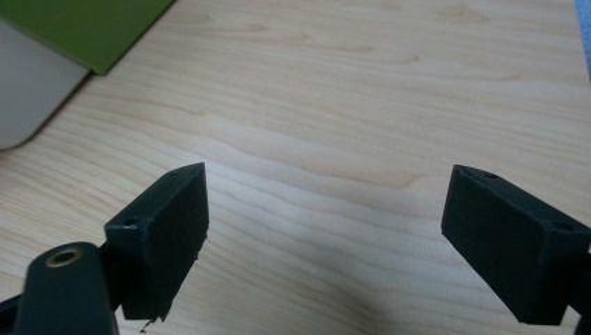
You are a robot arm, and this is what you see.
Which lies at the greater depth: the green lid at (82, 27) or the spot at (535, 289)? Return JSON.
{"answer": "green lid at (82, 27)"}

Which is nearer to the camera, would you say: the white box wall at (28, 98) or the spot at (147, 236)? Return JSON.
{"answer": "spot at (147, 236)"}

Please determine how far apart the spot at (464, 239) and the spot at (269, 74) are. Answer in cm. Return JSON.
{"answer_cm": 16.4}

